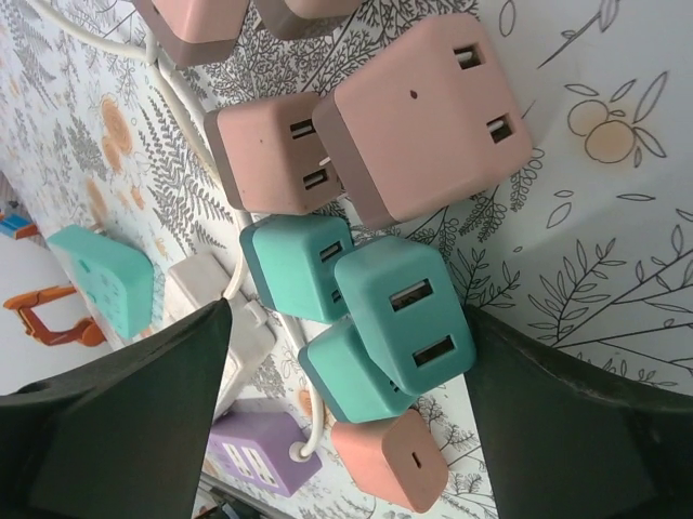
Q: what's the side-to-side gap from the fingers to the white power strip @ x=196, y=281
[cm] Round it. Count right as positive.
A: -9
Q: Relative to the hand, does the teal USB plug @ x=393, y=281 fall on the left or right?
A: right
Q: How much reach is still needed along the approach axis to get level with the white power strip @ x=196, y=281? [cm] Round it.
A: 7
